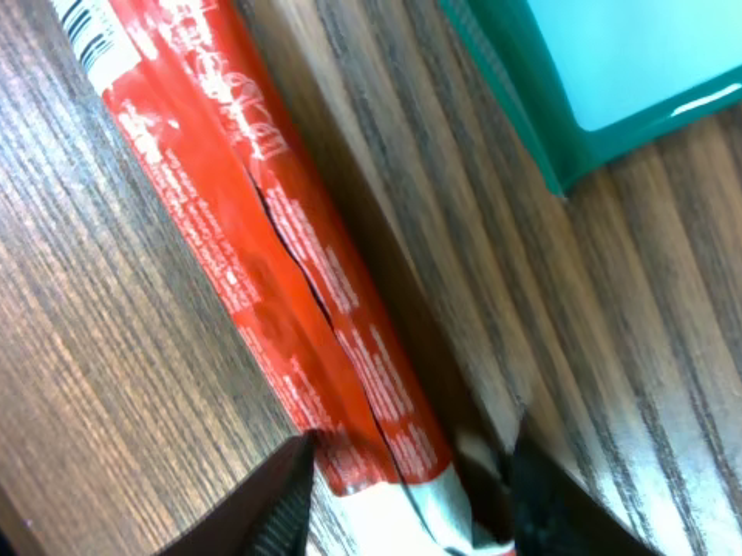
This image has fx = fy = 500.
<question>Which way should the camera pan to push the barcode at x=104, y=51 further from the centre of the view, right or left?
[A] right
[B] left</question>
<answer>[A] right</answer>
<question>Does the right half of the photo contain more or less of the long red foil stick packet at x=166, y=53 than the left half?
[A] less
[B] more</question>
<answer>[A] less</answer>
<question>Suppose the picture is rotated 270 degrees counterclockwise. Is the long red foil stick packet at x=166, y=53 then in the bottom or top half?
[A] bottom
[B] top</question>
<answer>[B] top</answer>
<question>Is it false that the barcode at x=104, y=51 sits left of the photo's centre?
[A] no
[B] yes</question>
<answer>[A] no</answer>
